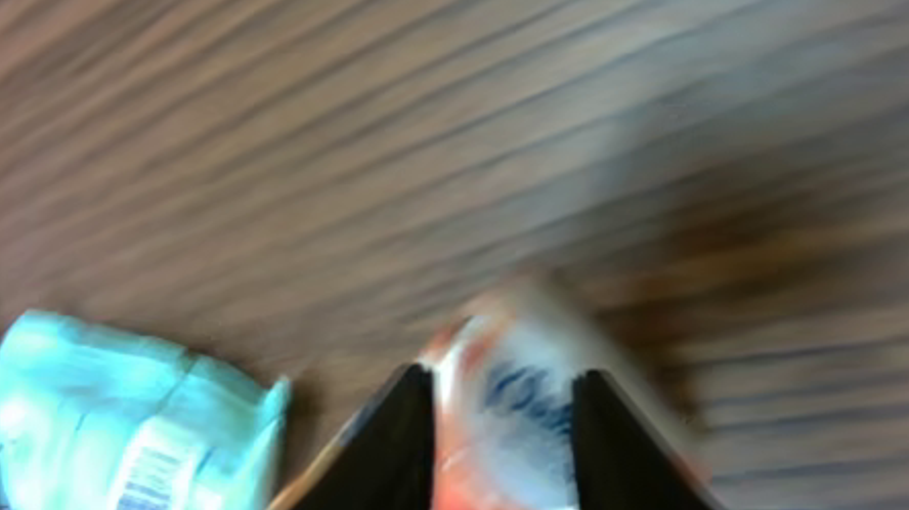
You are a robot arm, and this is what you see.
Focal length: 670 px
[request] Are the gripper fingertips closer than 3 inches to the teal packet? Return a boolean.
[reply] False
